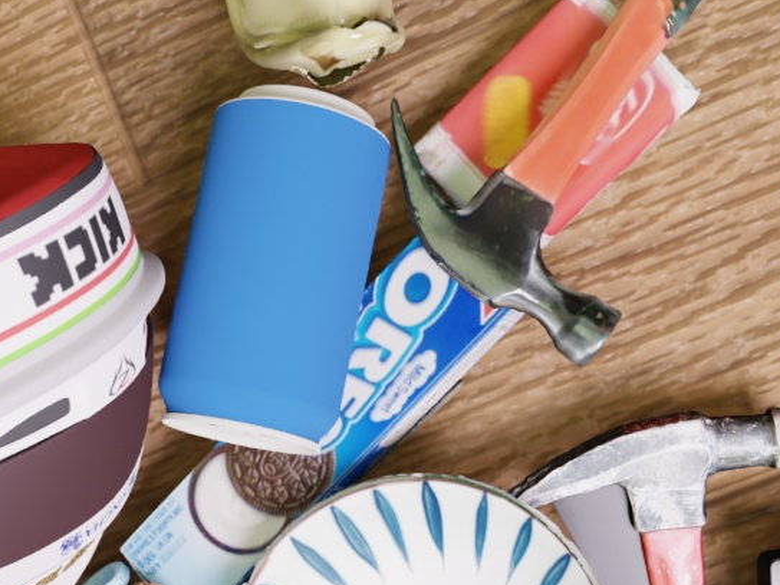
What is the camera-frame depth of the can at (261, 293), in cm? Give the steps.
Edges: (309, 88), (240, 446)
Real span parallel to the image plane ≈ 15.8 cm
Span in the image = √((309 - 240)² + (446 - 88)²) = 365 px
Focal length ≈ 1320 px
Depth = focal length × real span / span in the image = 1320 × 15.8 / 365 = 57.1 cm
